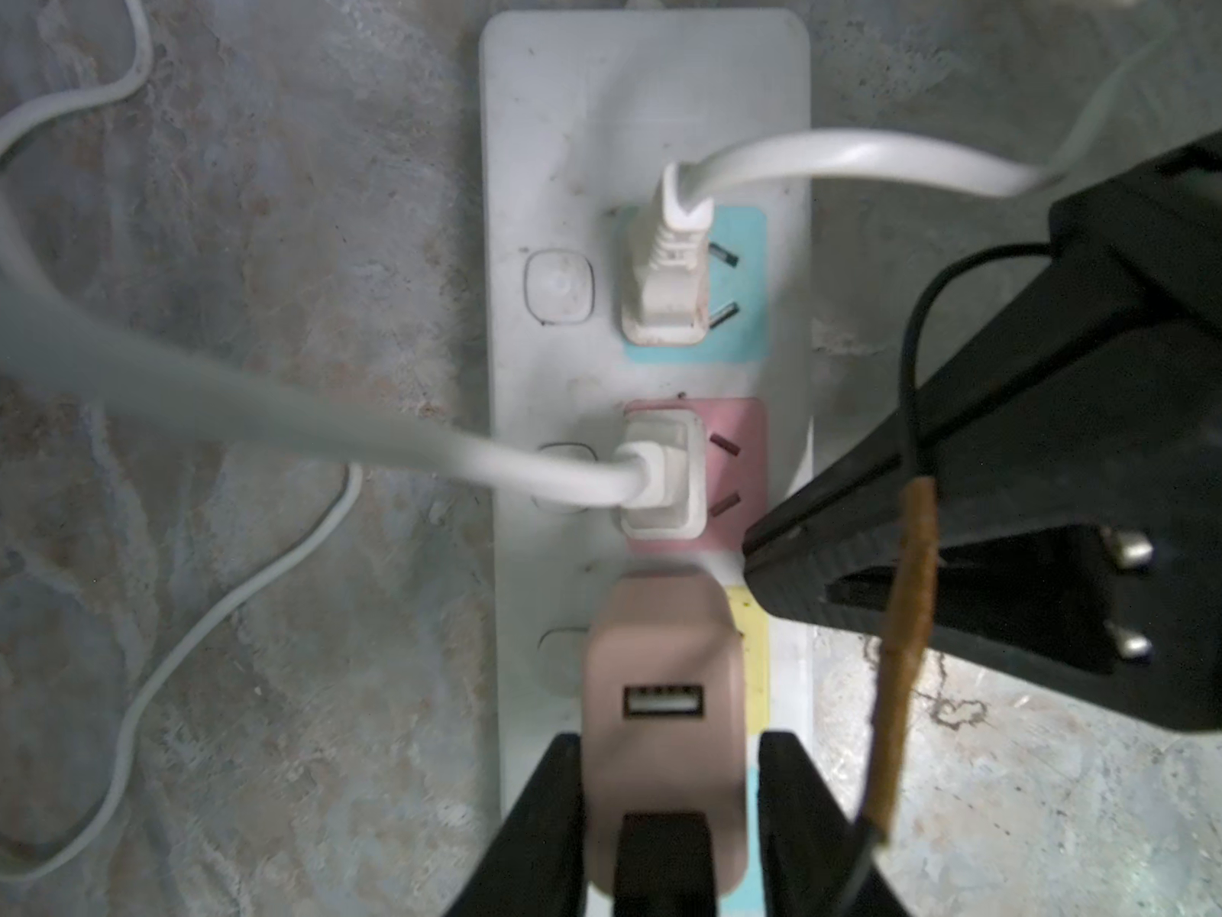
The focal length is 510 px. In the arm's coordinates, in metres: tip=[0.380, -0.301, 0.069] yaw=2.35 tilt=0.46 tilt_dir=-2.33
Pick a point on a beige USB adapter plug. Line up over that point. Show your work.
Beige USB adapter plug: at (664, 635)
Going straight down, the gripper lands at: (676, 752)
Gap right in the picture ≈ -0.002 m
Gap up in the picture ≈ 0.025 m
Picture right, in the arm's axes = (cos(yaw), sin(yaw)) = (cos(2.35), sin(2.35)) = (-0.703, 0.711)
Picture up, in the arm's axes = (-sin(yaw), cos(yaw)) = (-0.711, -0.703)
Move = gap right * picture right + gap up * picture up = -0.002 * (-0.703, 0.711) + 0.025 * (-0.711, -0.703) = (-0.016, -0.019) m
New position = tip + move = (0.380, -0.301) + (-0.016, -0.019) = (0.364, -0.320) m
Length of the move = sqrt((-0.016)^2 + (-0.019)^2) = 0.025 m
Lined up before moving (within 0.02 m)? 0.025 >= 0.02, so no
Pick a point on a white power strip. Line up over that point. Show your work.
White power strip: at (569, 160)
Going straight down, the gripper lands at: (676, 752)
Gap right in the picture ≈ -0.025 m
Gap up in the picture ≈ 0.116 m
Picture right, in the arm's axes = (cos(yaw), sin(yaw)) = (cos(2.35), sin(2.35)) = (-0.703, 0.711)
Picture up, in the arm's axes = (-sin(yaw), cos(yaw)) = (-0.711, -0.703)
Move = gap right * picture right + gap up * picture up = -0.025 * (-0.703, 0.711) + 0.116 * (-0.711, -0.703) = (-0.065, -0.099) m
New position = tip + move = (0.380, -0.301) + (-0.065, -0.099) = (0.315, -0.400) m
Length of the move = sqrt((-0.065)^2 + (-0.099)^2) = 0.118 m
Lined up before moving (within 0.02 m)? 0.118 >= 0.02, so no
